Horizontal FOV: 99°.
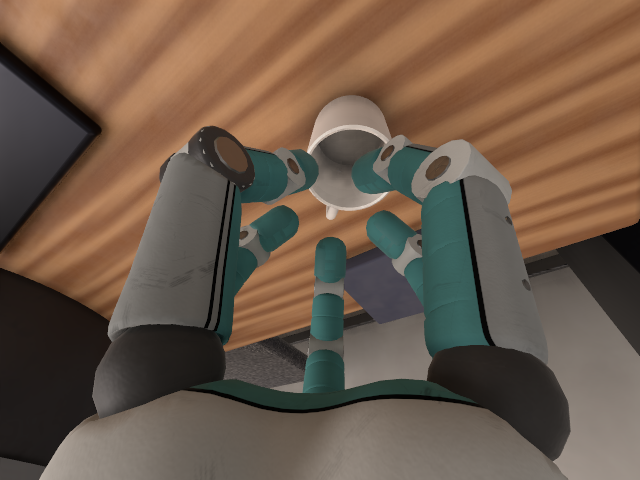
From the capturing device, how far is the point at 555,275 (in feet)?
4.782

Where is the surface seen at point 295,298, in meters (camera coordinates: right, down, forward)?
(-0.051, 0.122, 0.574)

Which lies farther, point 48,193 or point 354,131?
point 48,193

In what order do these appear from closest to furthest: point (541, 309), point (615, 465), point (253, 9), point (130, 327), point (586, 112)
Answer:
point (130, 327) < point (253, 9) < point (586, 112) < point (615, 465) < point (541, 309)

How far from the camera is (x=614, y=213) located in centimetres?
38.1

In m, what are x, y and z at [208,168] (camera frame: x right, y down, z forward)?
(-0.026, -0.016, 0.063)

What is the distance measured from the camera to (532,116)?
0.997ft

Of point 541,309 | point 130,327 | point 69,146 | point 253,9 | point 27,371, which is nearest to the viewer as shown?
point 130,327

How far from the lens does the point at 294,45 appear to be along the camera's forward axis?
0.275 m

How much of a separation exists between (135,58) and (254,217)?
230 mm

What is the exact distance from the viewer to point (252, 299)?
1.928ft

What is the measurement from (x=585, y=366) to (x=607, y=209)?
1.231 metres

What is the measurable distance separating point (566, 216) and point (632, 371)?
125.3 centimetres

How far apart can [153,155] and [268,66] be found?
0.200 m

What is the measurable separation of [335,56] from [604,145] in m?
0.327

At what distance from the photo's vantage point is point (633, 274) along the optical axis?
651 mm

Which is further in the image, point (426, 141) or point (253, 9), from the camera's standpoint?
point (426, 141)

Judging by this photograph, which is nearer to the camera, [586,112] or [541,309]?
[586,112]

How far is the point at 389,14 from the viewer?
0.253 meters

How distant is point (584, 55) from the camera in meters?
0.264

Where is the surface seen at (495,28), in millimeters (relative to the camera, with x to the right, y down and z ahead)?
(163, -197, 255)

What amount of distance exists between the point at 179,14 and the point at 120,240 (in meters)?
0.383

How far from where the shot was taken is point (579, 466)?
1.013m
